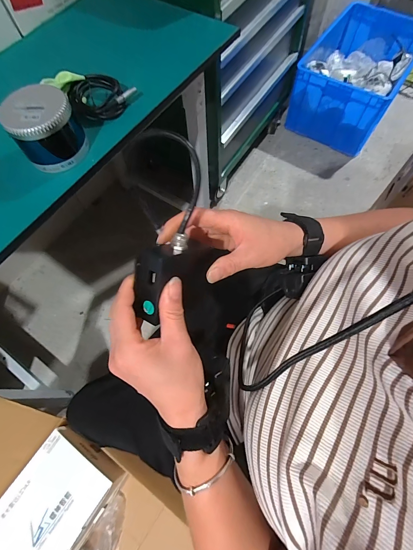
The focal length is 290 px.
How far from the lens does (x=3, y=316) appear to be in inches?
44.24

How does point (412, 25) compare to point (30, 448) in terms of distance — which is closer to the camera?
point (30, 448)

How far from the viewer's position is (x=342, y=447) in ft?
0.606

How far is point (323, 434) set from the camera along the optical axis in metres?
0.193

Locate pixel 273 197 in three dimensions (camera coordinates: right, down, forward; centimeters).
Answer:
(31.4, -36.2, 134.5)

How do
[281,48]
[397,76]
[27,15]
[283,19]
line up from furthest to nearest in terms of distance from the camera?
[397,76], [281,48], [283,19], [27,15]

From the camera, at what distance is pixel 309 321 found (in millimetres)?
257

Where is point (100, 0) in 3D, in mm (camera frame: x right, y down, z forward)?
(-259, -668, 698)

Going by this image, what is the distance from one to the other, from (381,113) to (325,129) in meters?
0.253

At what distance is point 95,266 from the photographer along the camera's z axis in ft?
4.043

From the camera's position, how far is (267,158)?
1.454 meters

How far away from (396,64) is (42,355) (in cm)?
203.1

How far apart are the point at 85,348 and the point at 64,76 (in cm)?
91.1

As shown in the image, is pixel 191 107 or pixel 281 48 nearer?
pixel 191 107

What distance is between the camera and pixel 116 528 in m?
0.865

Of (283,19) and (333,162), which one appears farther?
(333,162)

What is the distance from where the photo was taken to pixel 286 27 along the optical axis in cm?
104.0

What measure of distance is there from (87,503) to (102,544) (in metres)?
0.266

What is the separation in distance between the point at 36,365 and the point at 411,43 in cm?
220.7

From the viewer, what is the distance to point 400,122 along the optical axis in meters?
1.478

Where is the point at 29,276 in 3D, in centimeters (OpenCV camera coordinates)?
(-76.4, 0.7, 123.8)

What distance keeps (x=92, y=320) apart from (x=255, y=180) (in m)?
0.972

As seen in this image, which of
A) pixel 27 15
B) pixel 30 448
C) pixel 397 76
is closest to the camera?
pixel 27 15
